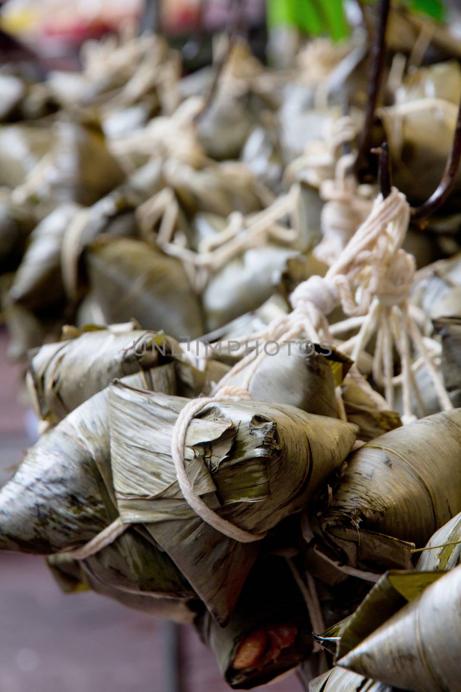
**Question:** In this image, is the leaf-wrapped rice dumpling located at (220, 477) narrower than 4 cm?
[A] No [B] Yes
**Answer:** A

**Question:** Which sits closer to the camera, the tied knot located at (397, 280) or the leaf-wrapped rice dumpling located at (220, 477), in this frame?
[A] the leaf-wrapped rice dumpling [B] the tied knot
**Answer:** A

